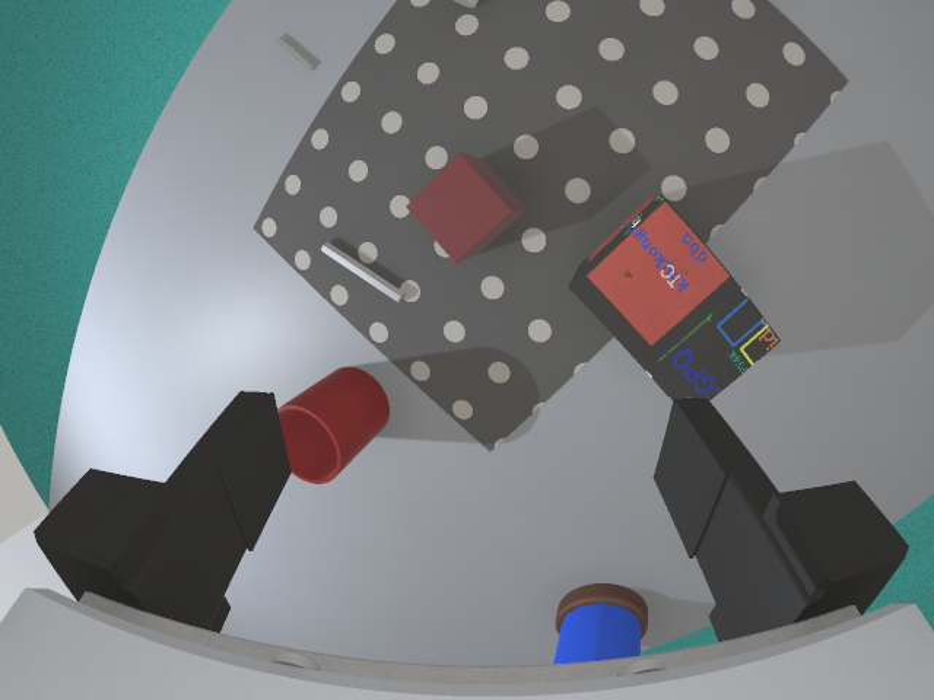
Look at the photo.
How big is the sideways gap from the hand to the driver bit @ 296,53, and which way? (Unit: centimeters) left by 14.4cm
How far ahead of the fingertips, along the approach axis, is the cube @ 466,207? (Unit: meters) about 0.199m
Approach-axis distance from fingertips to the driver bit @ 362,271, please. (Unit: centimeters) about 25.9cm
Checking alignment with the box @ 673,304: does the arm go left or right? right
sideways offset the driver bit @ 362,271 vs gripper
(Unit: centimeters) left by 8.6cm
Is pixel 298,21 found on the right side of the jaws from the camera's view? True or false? false
